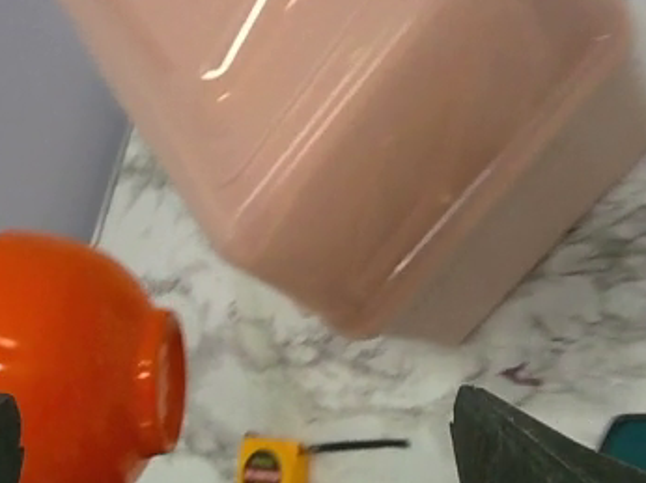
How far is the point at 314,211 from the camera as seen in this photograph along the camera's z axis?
1.109 feet

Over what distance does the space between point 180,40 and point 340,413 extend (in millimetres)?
277

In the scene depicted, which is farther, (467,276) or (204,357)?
(204,357)

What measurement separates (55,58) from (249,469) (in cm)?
54.1

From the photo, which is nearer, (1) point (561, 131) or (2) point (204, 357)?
(1) point (561, 131)

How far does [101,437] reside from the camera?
0.738ft

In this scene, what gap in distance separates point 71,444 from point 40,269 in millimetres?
57

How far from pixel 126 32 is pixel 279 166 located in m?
0.195

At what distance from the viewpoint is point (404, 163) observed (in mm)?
345

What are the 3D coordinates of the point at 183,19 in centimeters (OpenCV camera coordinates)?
(-8.0, -12.6, 42.4)

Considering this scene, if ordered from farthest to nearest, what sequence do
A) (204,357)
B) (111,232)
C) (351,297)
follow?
1. (111,232)
2. (204,357)
3. (351,297)

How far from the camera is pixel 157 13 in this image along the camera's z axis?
446 mm

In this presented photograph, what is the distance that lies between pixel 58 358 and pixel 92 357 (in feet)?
0.034

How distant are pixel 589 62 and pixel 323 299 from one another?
16.5 centimetres

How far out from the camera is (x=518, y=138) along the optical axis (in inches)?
14.28

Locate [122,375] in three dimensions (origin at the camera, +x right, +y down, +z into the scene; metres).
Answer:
(-0.064, 0.043, 0.228)

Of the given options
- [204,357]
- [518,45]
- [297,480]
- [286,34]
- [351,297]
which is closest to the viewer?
[518,45]

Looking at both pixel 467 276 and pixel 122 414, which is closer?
pixel 122 414

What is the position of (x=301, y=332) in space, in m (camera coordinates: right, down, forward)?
(-0.018, 0.072, 0.574)

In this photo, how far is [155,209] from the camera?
0.755 meters

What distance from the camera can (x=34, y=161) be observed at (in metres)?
0.820

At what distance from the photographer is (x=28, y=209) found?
817 millimetres

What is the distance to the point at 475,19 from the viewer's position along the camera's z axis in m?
0.314
